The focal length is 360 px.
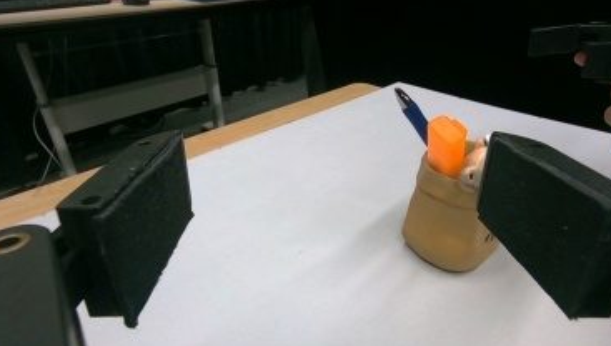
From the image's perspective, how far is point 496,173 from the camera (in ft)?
0.314

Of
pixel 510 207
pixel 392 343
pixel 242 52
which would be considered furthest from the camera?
pixel 242 52

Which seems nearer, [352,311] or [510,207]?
[510,207]

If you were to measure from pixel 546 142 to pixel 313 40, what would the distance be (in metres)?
1.255

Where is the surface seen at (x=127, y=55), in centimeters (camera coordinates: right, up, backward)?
(-94.3, 62.2, -190.2)

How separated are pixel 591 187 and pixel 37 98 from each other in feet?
5.631

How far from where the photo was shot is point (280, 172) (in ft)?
1.370

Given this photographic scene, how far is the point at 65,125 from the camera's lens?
59.83 inches

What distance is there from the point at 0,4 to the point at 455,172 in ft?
4.871

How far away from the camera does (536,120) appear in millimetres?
531

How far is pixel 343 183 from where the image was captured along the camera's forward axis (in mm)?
395

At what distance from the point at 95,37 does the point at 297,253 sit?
1.927 m

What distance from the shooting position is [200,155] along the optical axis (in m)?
0.453

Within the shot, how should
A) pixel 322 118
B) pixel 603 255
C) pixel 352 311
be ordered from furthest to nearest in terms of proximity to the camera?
pixel 322 118 → pixel 352 311 → pixel 603 255

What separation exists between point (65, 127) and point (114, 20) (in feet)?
2.419

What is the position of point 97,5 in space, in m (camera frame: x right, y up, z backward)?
(-0.719, 0.579, -1.237)

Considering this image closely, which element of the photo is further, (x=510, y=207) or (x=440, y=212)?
(x=440, y=212)

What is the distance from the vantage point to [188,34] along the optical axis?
2.091 metres

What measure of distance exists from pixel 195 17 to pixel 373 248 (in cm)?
113.4

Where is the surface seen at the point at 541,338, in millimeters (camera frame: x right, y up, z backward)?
(153, -107, -232)

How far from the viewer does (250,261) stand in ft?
0.974

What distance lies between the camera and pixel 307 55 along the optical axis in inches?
63.92

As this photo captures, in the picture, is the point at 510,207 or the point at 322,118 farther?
the point at 322,118
